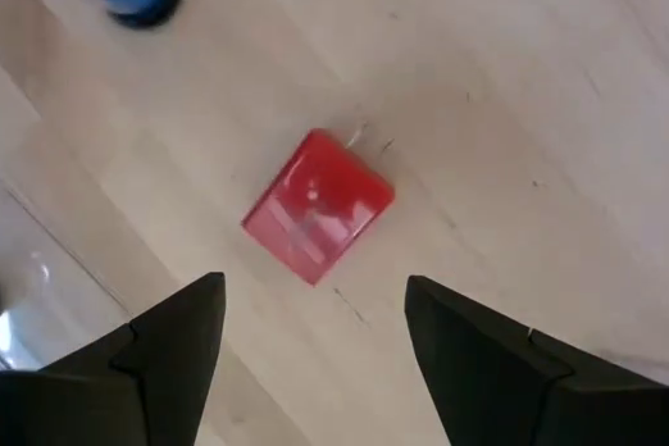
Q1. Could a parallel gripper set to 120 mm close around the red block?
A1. Yes.

